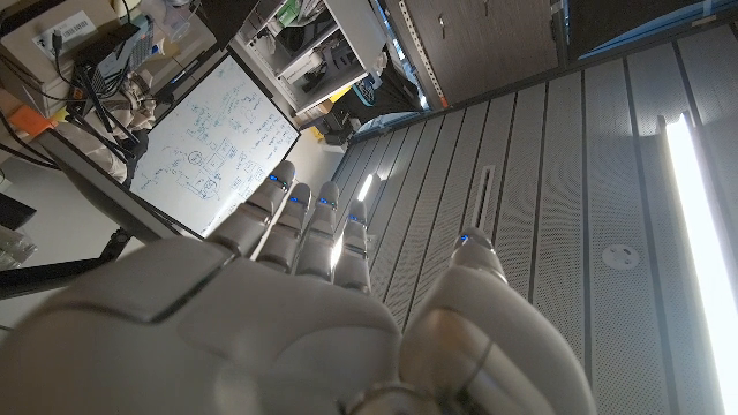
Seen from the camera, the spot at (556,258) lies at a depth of 1.1 m.
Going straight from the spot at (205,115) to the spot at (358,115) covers 1.1 m.
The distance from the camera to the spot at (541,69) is 1.6 m.
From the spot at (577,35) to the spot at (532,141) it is 0.6 m.
